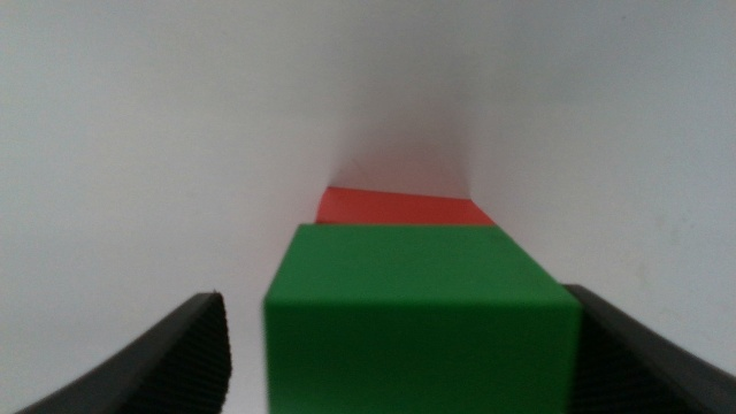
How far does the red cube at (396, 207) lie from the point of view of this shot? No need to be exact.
about 16 centimeters
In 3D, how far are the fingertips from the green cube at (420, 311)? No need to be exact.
about 3 centimeters
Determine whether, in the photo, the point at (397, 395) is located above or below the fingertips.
below
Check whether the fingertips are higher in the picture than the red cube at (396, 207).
no
